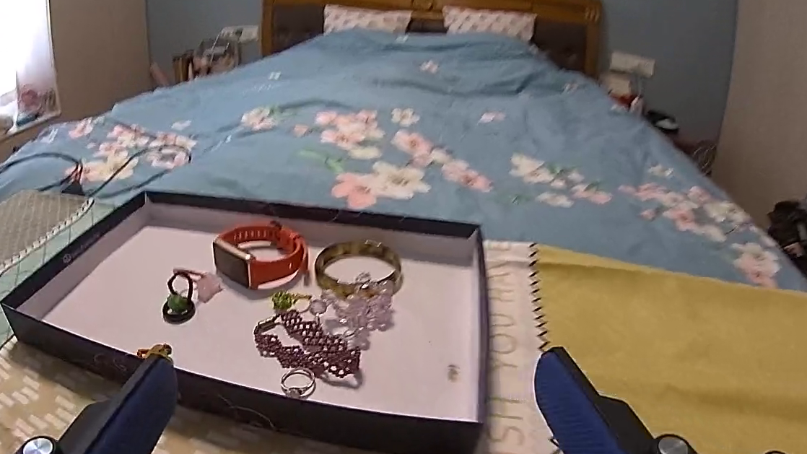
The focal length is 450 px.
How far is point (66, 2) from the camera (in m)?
1.846
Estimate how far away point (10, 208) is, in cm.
41.5
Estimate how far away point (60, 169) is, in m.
0.761
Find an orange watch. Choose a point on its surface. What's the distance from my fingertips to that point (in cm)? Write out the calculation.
Where the fingertips would meet: pixel (357, 356), depth ~ 12.9 cm
Orange watch: pixel (236, 263), depth ~ 29.5 cm
Ahead = object depth - fingertip depth = 29.5 - 12.9 = 16.6 cm
Right of the fingertips ~ -8.1 cm
Down from the fingertips ~ -1.6 cm
Total distance = sqrt(ahead**2 + right**2 + down**2) = sqrt(16.6**2 + (-8.1)**2 + (-1.6)**2) = 18.5 cm
